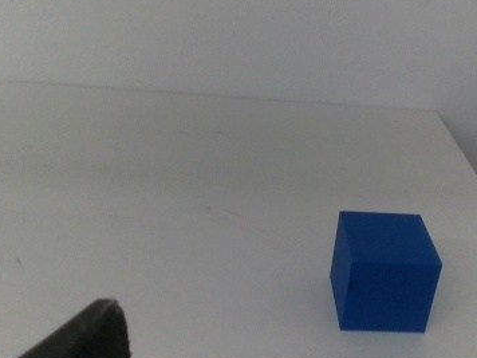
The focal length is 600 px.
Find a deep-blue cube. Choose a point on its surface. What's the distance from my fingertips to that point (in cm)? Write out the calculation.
Where the fingertips would meet: pixel (312, 344), depth ≈ 11.9 cm
Deep-blue cube: pixel (386, 264), depth ≈ 32.1 cm
Ahead = object depth - fingertip depth = 32.1 - 11.9 = 20.2 cm
Right of the fingertips ≈ 5.2 cm
Down from the fingertips ≈ 1.2 cm
Total distance = √(ahead² + right² + down²) = √(20.2² + 5.2² + 1.2²) = 20.9 cm
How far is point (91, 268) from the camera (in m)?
0.38
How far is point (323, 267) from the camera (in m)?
0.40
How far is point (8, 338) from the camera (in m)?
0.32
